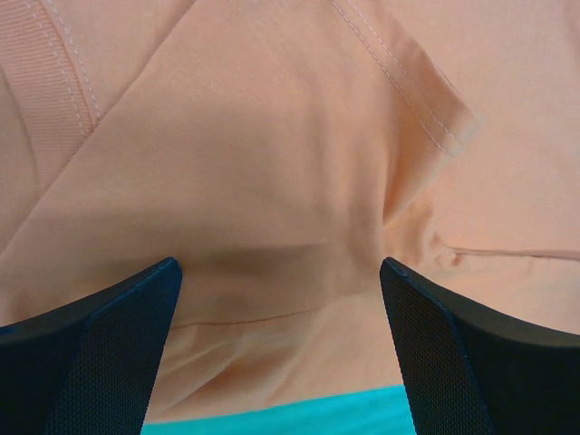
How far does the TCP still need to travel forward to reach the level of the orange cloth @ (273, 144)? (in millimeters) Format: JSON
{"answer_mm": 41}
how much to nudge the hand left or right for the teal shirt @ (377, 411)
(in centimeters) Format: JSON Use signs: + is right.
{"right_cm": 5.9}
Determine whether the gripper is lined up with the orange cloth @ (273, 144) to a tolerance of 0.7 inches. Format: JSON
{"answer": false}
